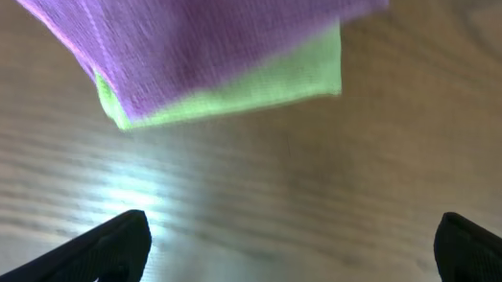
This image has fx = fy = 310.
side offset from the fingertips to the purple cloth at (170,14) ... 2.1 inches to the left
Wrist image vertical direction from the tool axis for the purple cloth ... up
the purple cloth approach depth from the jaw tips ... 3.1 inches
